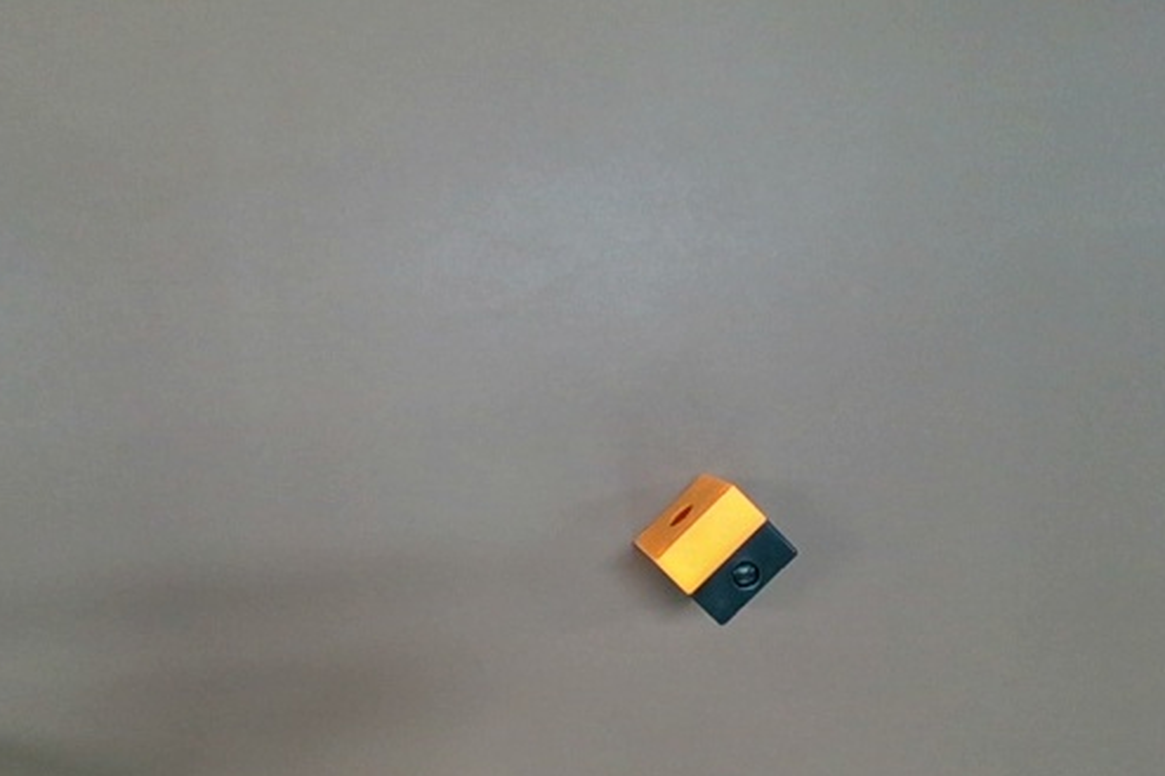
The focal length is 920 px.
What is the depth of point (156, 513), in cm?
66.3
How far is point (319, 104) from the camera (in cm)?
62.2
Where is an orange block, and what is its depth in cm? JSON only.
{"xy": [696, 536], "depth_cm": 59.4}
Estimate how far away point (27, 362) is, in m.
0.646
